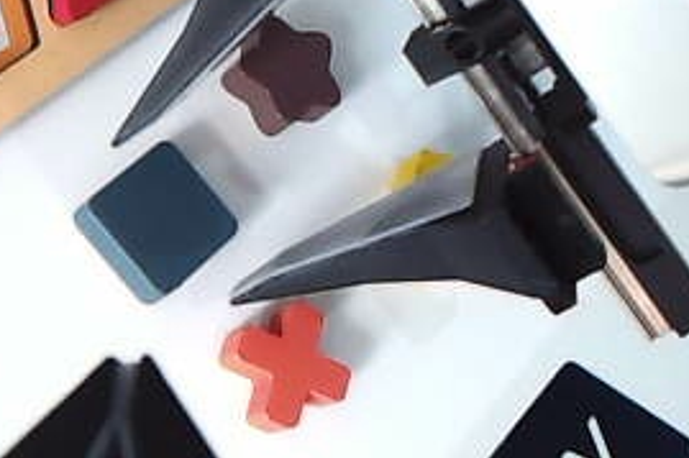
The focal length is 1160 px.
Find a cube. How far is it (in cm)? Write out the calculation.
Location: (154, 218)
Opposite edges: (119, 177), (199, 270)
Size in the image = √((199 − 119)² + (270 − 177)²) = 123 px
Real size ≈ 3.0 cm
Depth = focal length × real size ÷ size in the image = 1160 × 3.0 ÷ 123 = 28.3 cm
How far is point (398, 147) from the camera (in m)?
0.39
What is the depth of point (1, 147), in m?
0.32
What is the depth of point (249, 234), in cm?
35.1
